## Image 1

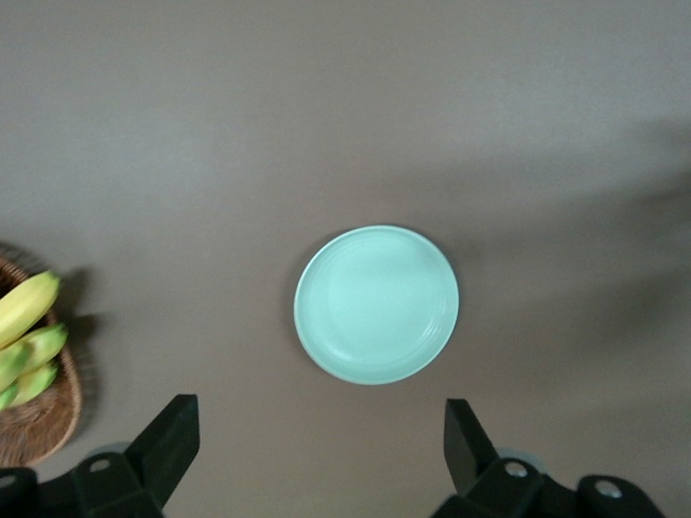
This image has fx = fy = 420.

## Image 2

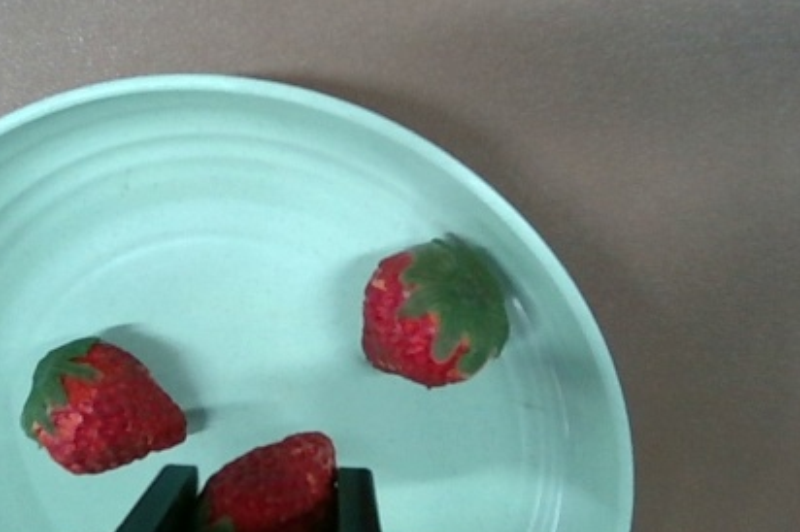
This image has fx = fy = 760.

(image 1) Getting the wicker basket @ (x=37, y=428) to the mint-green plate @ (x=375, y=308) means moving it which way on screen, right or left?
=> right
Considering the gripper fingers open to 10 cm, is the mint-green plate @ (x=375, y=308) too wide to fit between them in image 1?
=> yes
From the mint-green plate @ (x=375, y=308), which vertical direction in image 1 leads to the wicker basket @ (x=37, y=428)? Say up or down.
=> down
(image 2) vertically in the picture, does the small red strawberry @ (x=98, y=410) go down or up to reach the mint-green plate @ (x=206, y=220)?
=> up
